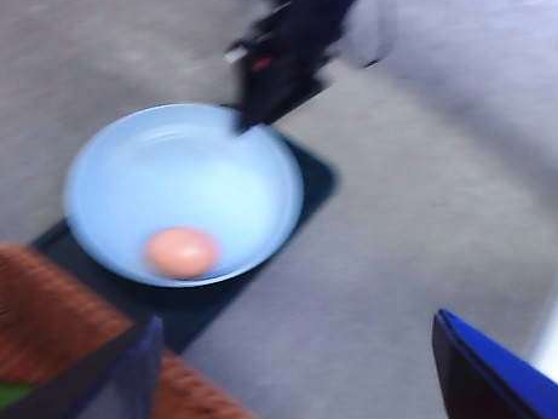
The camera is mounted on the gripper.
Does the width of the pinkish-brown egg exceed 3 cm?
yes
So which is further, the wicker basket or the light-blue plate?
the light-blue plate
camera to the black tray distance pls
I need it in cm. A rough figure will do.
approximately 46 cm
